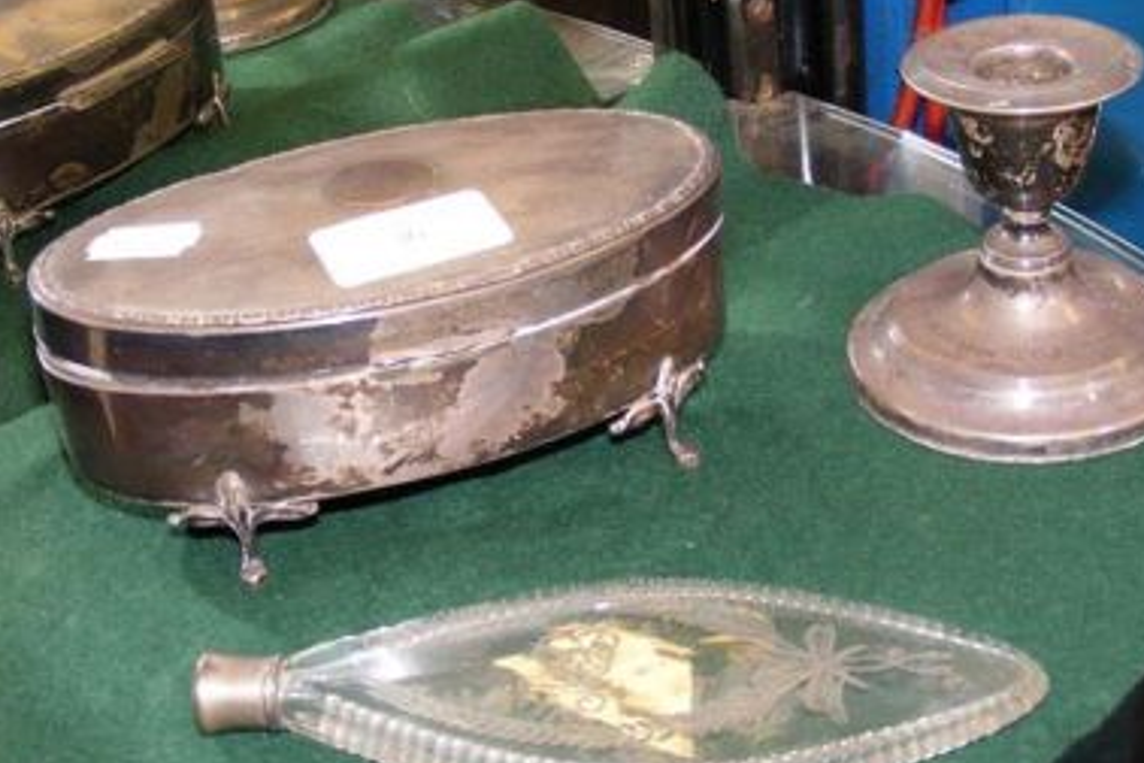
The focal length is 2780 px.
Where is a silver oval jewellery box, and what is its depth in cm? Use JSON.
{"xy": [385, 310], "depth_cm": 63.5}
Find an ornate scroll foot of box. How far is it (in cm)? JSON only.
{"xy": [243, 519], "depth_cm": 65.9}
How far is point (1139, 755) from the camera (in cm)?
61.7
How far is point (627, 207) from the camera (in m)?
0.663
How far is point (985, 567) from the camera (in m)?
0.661
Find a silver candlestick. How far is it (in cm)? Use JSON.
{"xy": [1024, 280], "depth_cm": 69.2}
